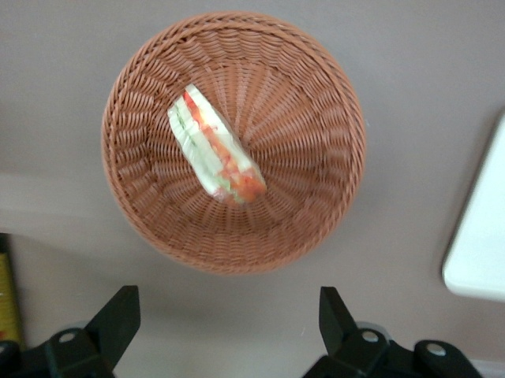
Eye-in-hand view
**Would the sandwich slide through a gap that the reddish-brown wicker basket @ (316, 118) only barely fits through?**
Yes

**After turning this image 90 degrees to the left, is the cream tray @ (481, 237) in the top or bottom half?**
Top

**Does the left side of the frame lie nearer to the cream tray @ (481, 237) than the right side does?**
No

